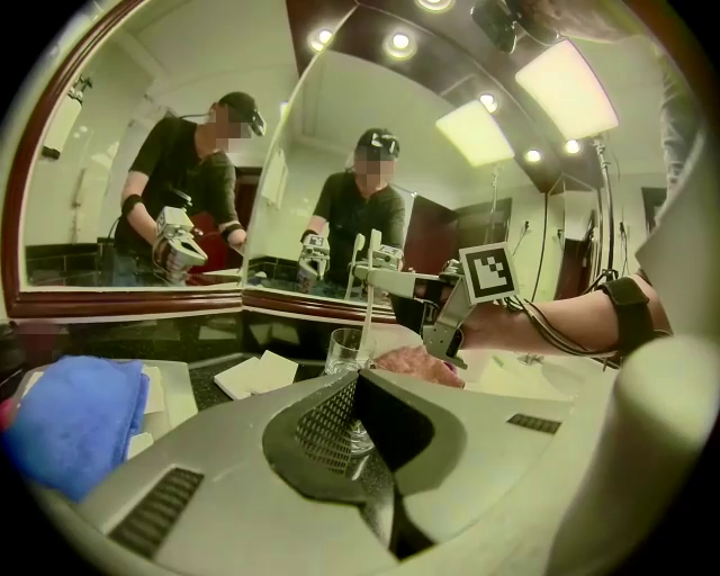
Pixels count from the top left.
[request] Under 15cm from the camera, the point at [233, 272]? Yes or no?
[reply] No
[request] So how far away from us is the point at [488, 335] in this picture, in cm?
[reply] 18.7
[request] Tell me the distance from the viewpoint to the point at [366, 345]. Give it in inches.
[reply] 11.6
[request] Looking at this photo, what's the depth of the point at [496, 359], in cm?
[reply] 46.2
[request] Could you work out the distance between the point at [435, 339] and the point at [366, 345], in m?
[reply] 0.133
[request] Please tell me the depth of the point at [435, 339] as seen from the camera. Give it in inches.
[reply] 7.7
